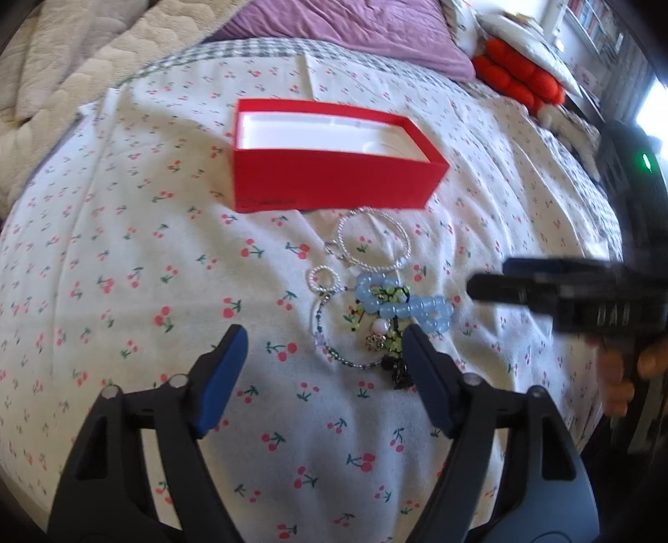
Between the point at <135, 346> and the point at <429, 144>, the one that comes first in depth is the point at <135, 346>.
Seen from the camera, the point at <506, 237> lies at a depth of 24.6 centimetres.
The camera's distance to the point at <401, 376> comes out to 14.6 centimetres.
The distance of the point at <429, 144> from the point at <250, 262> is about 19.6 centimetres.
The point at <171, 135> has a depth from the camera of 22.1 centimetres.
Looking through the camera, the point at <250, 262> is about 16.9 centimetres away.
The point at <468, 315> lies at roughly 18.6 centimetres from the camera.
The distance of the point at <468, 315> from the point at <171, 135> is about 34.3 centimetres.
